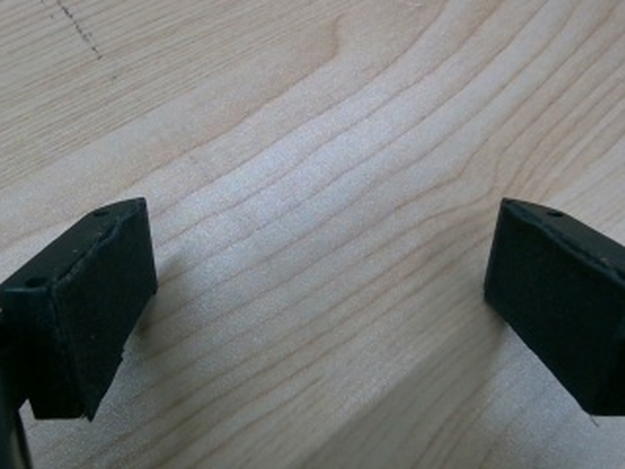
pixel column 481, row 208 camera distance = 11.6 cm.
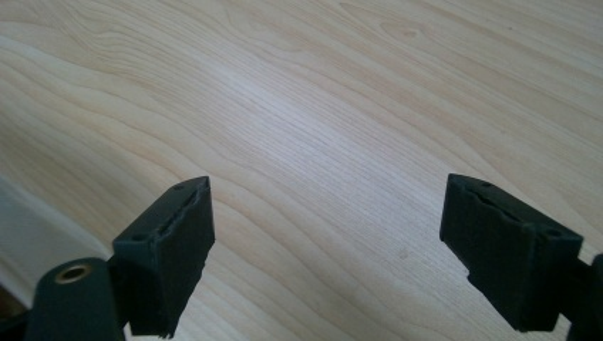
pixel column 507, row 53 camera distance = 22.9 cm.
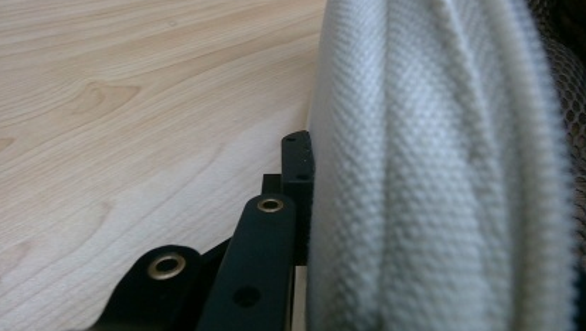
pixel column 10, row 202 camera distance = 13.7 cm.
